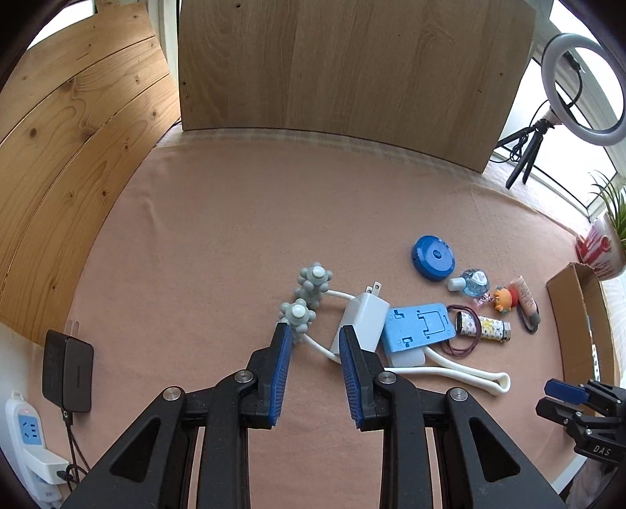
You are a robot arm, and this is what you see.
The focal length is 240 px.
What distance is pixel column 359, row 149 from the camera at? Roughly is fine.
Approximately 32 centimeters
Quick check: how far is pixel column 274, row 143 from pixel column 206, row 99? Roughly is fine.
Approximately 14 centimeters
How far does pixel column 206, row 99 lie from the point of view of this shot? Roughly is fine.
Approximately 27 centimeters
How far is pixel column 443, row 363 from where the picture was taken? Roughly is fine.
Approximately 18 centimeters
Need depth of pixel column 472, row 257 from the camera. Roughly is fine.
Approximately 25 centimeters
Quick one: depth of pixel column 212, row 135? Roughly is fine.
Approximately 30 centimeters
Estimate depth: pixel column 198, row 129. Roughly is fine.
Approximately 31 centimeters
